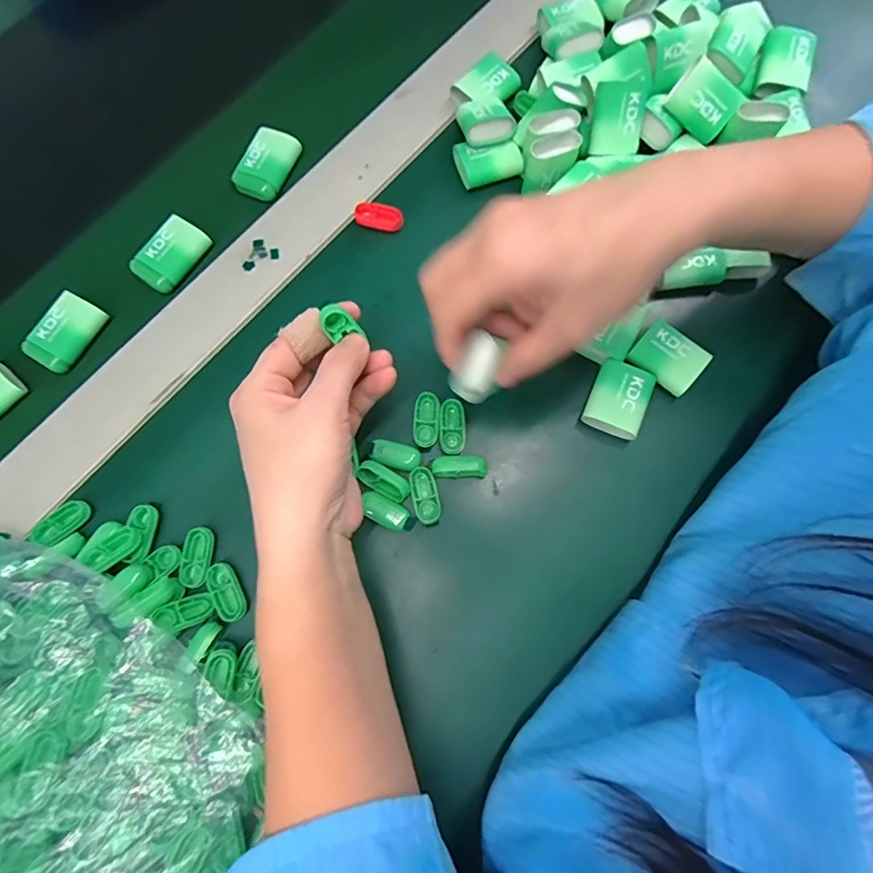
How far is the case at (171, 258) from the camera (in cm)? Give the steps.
Edge pixels: (195, 225), (144, 283)
True size: about 5.3 cm
Apparent size = sqrt((195 - 144)^2 + (283 - 225)^2) = 77 px
Focal length: about 500 px
Distance = focal length * true size / apparent size = 500 * 5.3 / 77 = 34.4 cm
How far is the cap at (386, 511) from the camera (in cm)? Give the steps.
Edge pixels: (362, 498), (411, 523)
True size: about 3.3 cm
Apparent size = sqrt((411 - 362)^2 + (523 - 498)^2) = 55 px
Distance = focal length * true size / apparent size = 500 * 3.3 / 55 = 30.0 cm
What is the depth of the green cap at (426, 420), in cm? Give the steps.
Edge pixels: (427, 391), (424, 449)
True size: about 3.7 cm
Apparent size = sqrt((427 - 424)^2 + (449 - 391)^2) = 58 px
Distance = focal length * true size / apparent size = 500 * 3.7 / 58 = 31.9 cm
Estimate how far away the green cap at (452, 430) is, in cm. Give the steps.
Edge pixels: (452, 398), (452, 455)
True size: about 3.6 cm
Apparent size = 455 - 398 = 57 px
Distance = focal length * true size / apparent size = 500 * 3.6 / 57 = 31.6 cm
